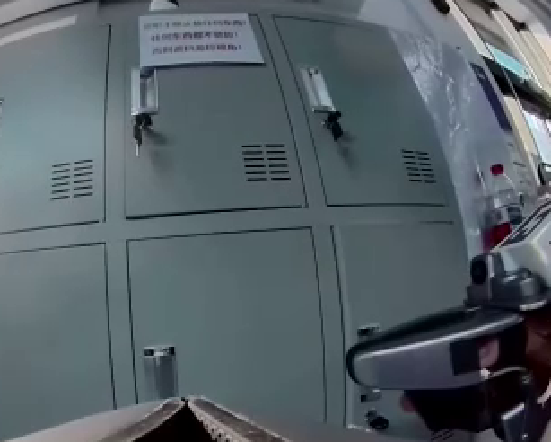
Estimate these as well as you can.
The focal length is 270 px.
| the small latch at pixel (x=160, y=371) camera distance | 11.3 inches |
| the small latch at pixel (x=160, y=371) distance from pixel (x=130, y=369) | 1.6 inches |
| pixel (x=131, y=65) distance from lens | 16.1 inches |
| viewer distance to pixel (x=271, y=27) | 20.7 inches |
